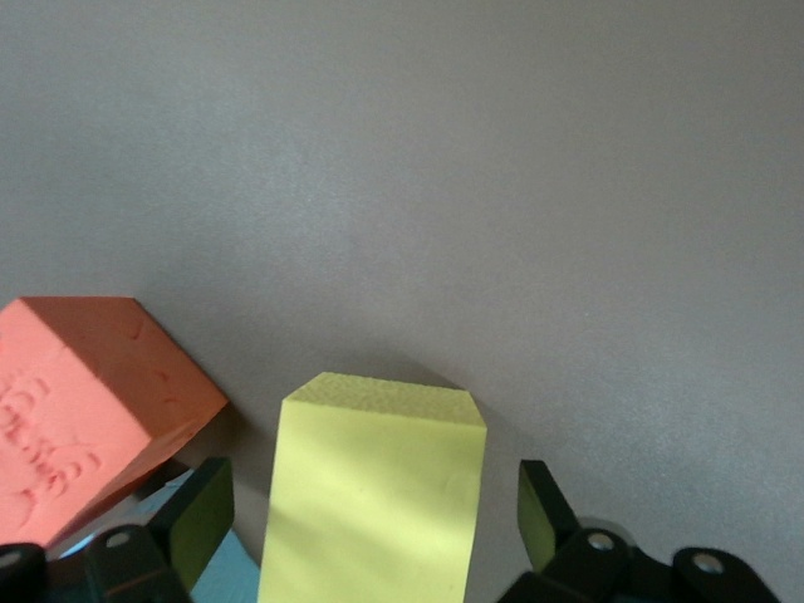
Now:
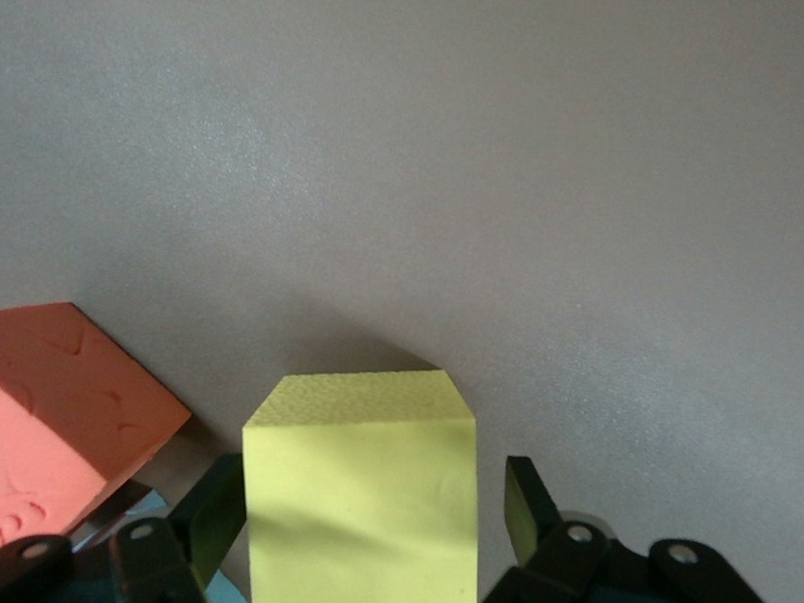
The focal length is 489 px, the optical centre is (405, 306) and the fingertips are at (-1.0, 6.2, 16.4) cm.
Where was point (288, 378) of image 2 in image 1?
[326, 374]
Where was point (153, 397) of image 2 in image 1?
[196, 382]
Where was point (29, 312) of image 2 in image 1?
[100, 301]
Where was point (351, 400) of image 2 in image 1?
[379, 397]
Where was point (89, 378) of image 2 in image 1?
[144, 359]
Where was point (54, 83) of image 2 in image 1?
[135, 116]
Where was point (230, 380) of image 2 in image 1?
[263, 371]
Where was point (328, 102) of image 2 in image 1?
[359, 128]
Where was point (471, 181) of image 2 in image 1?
[486, 198]
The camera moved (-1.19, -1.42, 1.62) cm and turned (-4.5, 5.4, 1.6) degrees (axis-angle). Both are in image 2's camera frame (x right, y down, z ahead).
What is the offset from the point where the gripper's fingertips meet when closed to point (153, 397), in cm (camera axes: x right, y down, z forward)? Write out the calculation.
Same point in image 1: (196, 382)
Lens distortion: small
Corrected for the turn = (196, 382) rotated by (4.5, -5.4, -1.6) degrees = (143, 352)
Parallax in y = 352 − 397 = -45 px
Pixels from centre = 352 − 306 = 46 px
Depth = (focal length × move down − pixels from centre × move ahead) / parallax = (489 × (-1.42) − 46 × 1.62) / (-45) = (-694.38 − 74.52) / (-45) = -768.9 / (-45) = 17.1 cm
Right of the camera = (x − centre x) × depth / focal length = (153 − 405) × 17.1 / 489 = -8.8 cm
Down from the camera = (y − centre y) × depth / focal length = (397 − 306) × 17.1 / 489 = 3.2 cm
From the fingertips = (right, down, depth) − fingertips = (-8.8, 3.2, 17.1) − (-1.0, 6.2, 16.4) = (-7.8, -3.0, 0.7) cm
Between the fingers? no
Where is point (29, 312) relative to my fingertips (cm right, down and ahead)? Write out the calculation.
Same point in image 1: (100, 301)
Lens distortion: small
Corrected for the turn = (100, 301) rotated by (4.5, -5.4, -1.6) degrees = (30, 271)
Parallax in y = 271 − 312 = -41 px
Pixels from centre = 271 − 306 = -35 px
Depth = (focal length × move down − pixels from centre × move ahead) / parallax = (489 × (-1.42) − (-35) × 1.62) / (-41) = (-694.38 − (-56.7)) / (-41) = -637.68 / (-41) = 15.6 cm
Right of the camera ≈ -12.2 cm
Down from the camera ≈ 0.2 cm
From the fingertips = (right, down, depth) − fingertips = (-12.2, 0.2, 15.6) − (-1.0, 6.2, 16.4) = (-11.2, -6.0, -0.8) cm
Between the fingers? no
